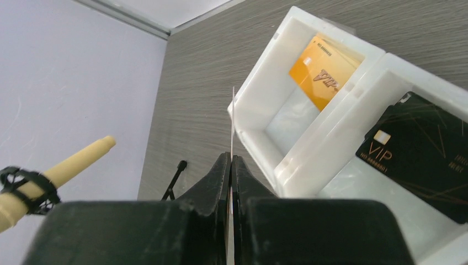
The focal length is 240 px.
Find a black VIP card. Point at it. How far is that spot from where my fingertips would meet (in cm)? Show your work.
Where the fingertips would meet: at (230, 160), depth ≈ 14.9 cm
Black VIP card: at (415, 151), depth ≈ 18.5 cm
Ahead = object depth - fingertip depth = 18.5 - 14.9 = 3.6 cm
Right of the fingertips ≈ 14.4 cm
Down from the fingertips ≈ -0.3 cm
Distance = √(ahead² + right² + down²) = √(3.6² + 14.4² + (-0.3)²) = 14.8 cm
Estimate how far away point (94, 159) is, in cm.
42.8
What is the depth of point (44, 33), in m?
0.564
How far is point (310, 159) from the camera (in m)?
0.217
